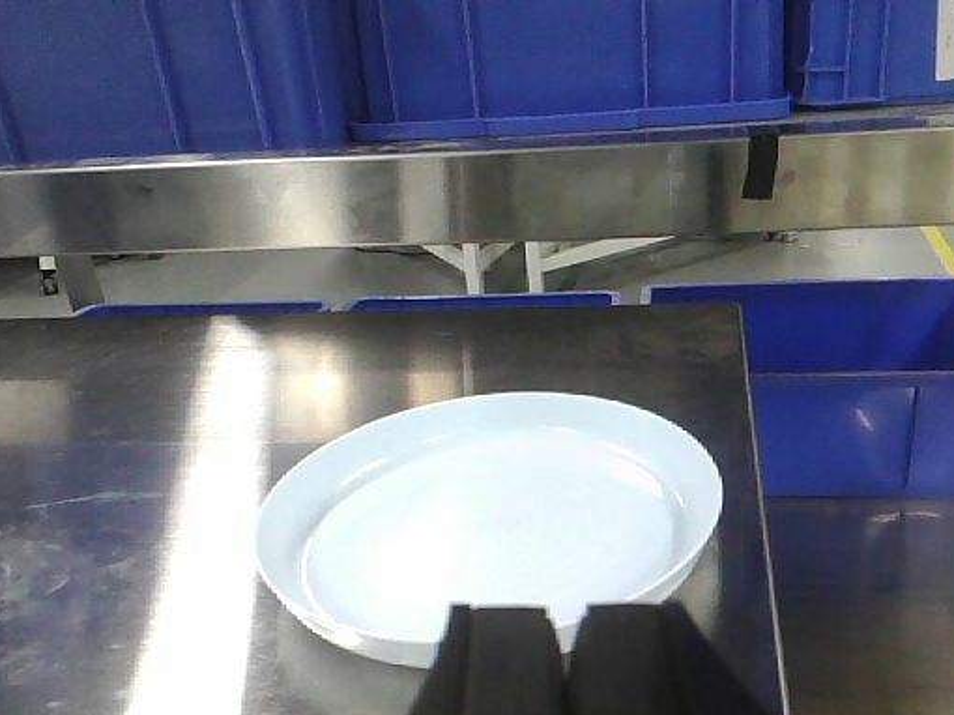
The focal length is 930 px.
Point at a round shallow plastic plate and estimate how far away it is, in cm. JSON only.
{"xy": [563, 504], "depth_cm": 39.2}
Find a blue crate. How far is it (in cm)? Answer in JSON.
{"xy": [895, 388], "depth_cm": 93.0}
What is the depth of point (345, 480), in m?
0.411
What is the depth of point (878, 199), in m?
0.552
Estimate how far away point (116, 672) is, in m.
0.319
